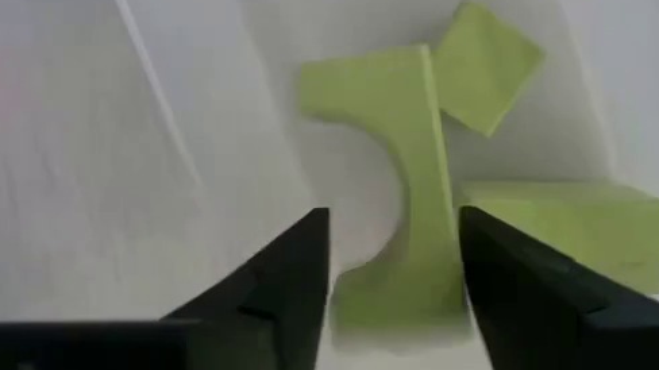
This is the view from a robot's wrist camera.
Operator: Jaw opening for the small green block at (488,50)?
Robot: 2.9 cm
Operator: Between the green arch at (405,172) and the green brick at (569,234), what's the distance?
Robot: 7.4 cm
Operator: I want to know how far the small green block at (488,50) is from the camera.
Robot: 13.1 cm
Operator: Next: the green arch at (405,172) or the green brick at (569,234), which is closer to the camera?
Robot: the green arch
